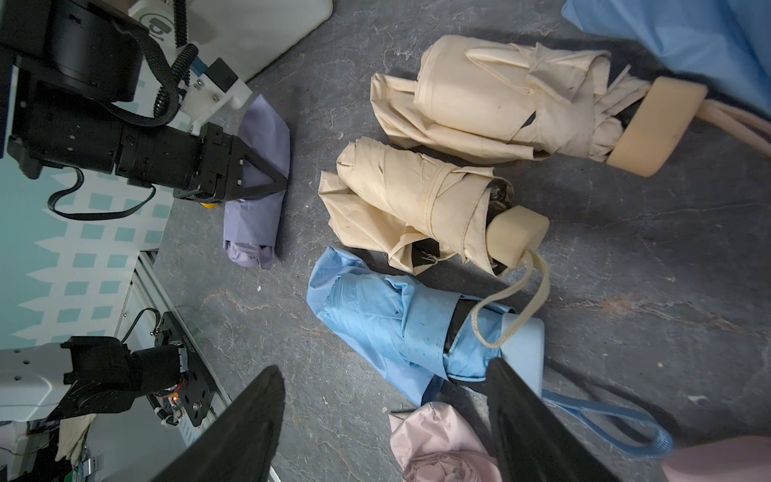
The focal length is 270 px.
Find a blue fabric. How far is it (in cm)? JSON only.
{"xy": [384, 312], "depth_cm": 21.0}
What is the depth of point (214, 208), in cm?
46.7
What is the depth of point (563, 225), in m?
0.20
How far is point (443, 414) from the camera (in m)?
0.20
